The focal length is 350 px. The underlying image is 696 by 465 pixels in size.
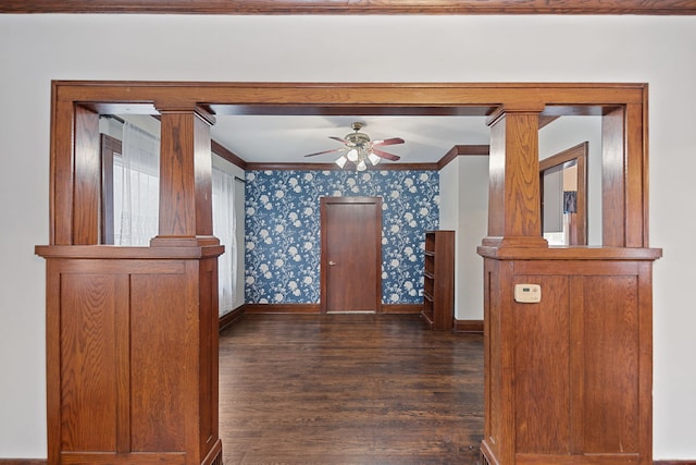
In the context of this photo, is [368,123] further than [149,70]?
Yes

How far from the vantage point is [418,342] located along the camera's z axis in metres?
4.21

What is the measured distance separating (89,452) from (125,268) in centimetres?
93

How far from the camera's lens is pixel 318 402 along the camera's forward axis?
2.68m

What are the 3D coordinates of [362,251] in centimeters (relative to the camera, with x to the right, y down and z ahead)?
(24, 31, 579)

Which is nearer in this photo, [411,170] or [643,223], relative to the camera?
[643,223]

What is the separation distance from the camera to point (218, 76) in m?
1.77

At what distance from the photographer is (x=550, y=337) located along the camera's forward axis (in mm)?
1709

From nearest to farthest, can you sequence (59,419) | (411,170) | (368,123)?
1. (59,419)
2. (368,123)
3. (411,170)

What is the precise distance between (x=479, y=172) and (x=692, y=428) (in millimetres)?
3427

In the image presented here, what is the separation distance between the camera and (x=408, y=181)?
5.71m

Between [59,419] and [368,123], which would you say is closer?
[59,419]

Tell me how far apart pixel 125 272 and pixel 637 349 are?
254 cm

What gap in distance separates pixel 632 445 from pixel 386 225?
4262 millimetres

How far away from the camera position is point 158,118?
315 cm

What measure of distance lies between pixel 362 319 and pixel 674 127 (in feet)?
14.0

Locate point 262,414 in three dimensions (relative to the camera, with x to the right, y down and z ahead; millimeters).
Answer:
(-613, 1304, 2508)

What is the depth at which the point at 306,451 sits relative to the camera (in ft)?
6.84

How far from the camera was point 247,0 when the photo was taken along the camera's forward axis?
1724mm

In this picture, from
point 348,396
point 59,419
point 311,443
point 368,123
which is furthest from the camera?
point 368,123

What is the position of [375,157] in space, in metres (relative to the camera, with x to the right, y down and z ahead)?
(0.30, -0.81, 3.76)

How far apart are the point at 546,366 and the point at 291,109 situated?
71.2 inches

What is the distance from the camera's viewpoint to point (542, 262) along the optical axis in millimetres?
1695
